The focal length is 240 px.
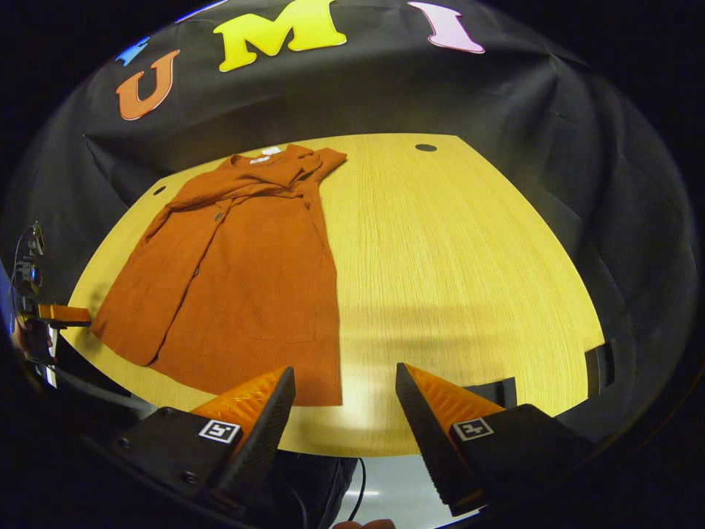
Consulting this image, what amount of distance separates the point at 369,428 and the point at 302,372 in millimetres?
87

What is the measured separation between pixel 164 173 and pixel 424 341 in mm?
1088

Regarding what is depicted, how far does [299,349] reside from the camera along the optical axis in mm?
217

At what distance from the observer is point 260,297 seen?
0.263 m

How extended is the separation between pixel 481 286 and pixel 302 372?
0.220 m

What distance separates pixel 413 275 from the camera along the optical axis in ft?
0.867

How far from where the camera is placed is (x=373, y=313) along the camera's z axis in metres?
0.238

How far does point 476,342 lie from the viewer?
0.660ft

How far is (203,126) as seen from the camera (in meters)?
0.526

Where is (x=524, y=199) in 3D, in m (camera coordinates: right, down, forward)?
(0.330, -0.143, 0.348)

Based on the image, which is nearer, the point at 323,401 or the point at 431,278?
the point at 323,401

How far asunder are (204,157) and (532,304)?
3.259 ft

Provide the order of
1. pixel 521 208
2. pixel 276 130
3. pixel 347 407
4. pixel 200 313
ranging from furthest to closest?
pixel 276 130 > pixel 521 208 > pixel 200 313 > pixel 347 407

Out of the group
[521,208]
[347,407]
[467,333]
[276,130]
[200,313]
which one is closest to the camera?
[347,407]

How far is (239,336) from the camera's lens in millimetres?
229

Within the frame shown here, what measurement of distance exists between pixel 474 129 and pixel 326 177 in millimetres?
550

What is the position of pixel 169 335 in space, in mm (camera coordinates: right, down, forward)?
(-239, 103, 226)

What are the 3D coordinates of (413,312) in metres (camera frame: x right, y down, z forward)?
(0.063, 0.056, 0.233)

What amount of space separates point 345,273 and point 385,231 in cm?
9.4

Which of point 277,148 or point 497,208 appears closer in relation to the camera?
point 497,208

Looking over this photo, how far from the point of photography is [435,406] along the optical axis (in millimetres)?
90

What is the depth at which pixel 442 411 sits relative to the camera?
85 millimetres

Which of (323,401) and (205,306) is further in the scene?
(205,306)
